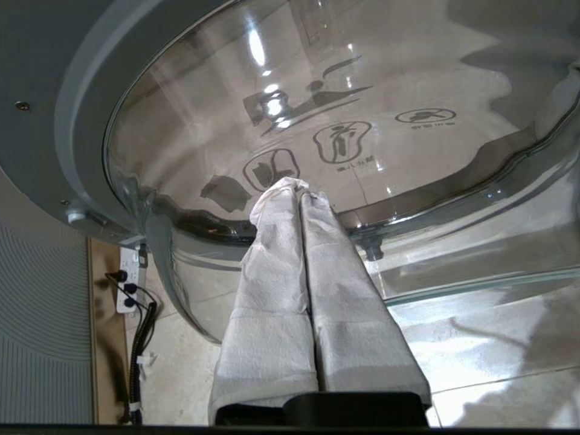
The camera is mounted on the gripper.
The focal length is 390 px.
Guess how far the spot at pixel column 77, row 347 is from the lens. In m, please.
That's 1.136 m.
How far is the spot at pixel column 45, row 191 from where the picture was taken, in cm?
30.8 cm, roughly.
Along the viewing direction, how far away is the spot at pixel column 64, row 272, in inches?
46.9 in, roughly.
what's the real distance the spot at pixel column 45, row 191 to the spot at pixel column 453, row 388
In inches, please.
Just about 29.9 in.
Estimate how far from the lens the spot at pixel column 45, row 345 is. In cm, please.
The camera is 105.9 cm from the spot at pixel column 45, row 345.
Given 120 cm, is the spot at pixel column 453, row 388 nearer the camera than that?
yes
